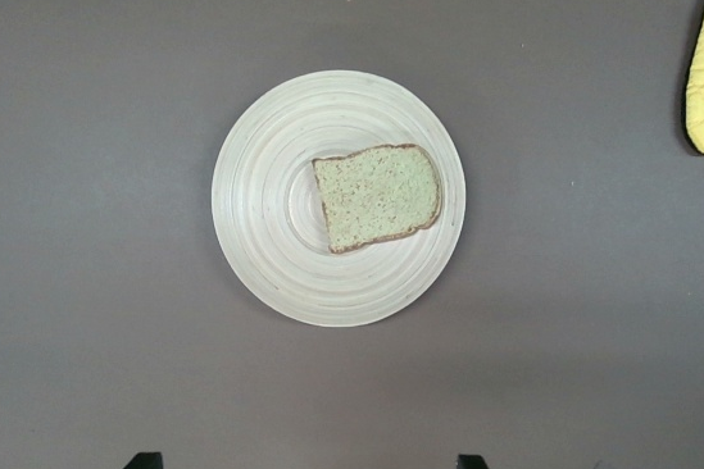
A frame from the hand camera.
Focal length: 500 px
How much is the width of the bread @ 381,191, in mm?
I'd estimate 142 mm.
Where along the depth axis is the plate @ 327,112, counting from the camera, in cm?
Depth: 59.4 cm.
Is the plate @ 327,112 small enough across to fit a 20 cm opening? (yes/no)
no
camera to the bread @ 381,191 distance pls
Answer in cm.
About 59.6 cm.
